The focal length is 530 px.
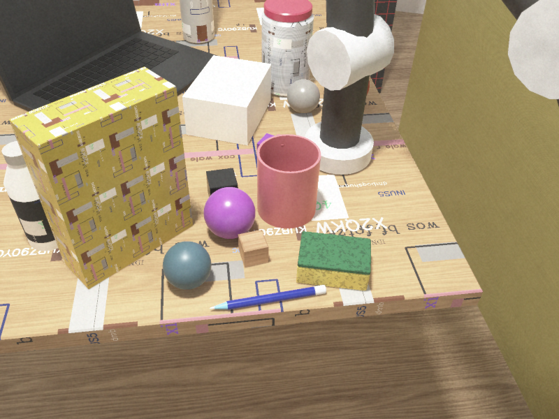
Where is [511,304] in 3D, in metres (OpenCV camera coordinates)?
(0.543, 0.224, 1.236)

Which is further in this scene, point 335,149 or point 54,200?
point 335,149

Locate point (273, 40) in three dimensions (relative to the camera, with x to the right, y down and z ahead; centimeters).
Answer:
(-1.0, -28.3, 88.0)

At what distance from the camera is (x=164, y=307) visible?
24.04 inches

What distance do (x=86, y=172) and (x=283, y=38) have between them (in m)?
0.463

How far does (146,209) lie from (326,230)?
0.238 meters

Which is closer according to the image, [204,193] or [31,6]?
[204,193]

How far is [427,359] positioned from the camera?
4.197 ft

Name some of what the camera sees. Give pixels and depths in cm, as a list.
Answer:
- jar (286, 42): 87.6 cm
- mug (285, 188): 66.1 cm
- laptop (82, 49): 99.7 cm
- ball (186, 265): 59.3 cm

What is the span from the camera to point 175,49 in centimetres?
105.0

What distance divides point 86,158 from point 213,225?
184mm

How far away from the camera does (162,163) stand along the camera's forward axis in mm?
608

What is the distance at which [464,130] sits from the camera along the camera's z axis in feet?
4.592

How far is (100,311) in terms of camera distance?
605mm

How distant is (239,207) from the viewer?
0.651 meters

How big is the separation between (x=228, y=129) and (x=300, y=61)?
190 mm

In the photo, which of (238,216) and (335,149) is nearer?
(238,216)

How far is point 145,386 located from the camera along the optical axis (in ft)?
3.966
